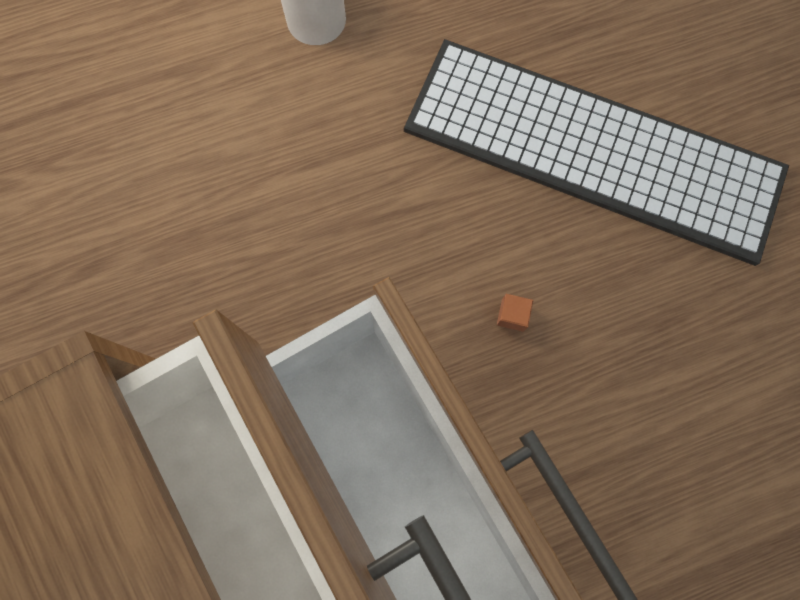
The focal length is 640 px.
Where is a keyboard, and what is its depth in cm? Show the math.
Location: (600, 151)
Opposite edges: (424, 83), (773, 216)
Apparent span = √((773 − 424)² + (216 − 83)²) = 373 px
True span ≈ 43.2 cm
Depth = focal length × true span / apparent span = 640 × 43.2 / 373 = 74.1 cm
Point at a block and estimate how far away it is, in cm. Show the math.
Location: (515, 312)
Opposite edges: (511, 328), (518, 296)
Apparent span = √((518 − 511)² + (328 − 296)²) = 33 px
True span ≈ 3.5 cm
Depth = focal length × true span / apparent span = 640 × 3.5 / 33 = 67.9 cm
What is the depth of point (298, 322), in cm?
72.0
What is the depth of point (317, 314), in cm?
72.2
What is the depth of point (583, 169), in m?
0.745
